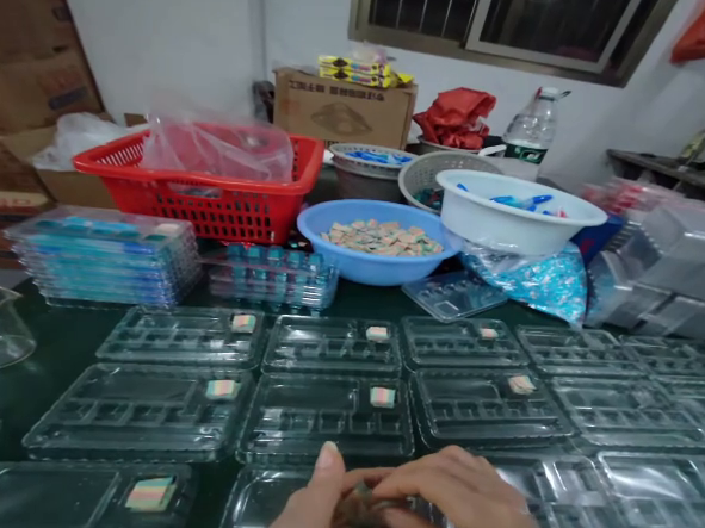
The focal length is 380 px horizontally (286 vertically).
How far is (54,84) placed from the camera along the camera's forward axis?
53.12 inches

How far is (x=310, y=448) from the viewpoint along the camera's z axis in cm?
30.2

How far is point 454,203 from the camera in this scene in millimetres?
613

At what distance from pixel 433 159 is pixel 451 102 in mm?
583

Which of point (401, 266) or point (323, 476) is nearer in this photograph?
point (323, 476)

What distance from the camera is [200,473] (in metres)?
0.276

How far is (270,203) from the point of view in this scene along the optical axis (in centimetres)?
63.6

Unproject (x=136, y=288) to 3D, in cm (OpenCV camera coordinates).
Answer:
(-24.2, 4.0, 45.2)

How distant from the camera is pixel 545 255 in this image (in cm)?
54.9

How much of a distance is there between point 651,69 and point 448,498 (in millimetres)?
2342

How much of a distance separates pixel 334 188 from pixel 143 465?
0.822m

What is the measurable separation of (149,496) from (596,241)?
795 millimetres

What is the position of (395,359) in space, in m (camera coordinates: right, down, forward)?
(0.052, 0.151, 0.428)

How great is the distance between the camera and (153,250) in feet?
1.473

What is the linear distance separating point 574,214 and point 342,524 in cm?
64.5

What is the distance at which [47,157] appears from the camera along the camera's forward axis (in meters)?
1.330

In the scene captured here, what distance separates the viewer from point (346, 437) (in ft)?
1.051

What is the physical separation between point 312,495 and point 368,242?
53.9 cm

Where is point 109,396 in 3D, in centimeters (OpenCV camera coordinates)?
(-22.1, 16.3, 34.9)
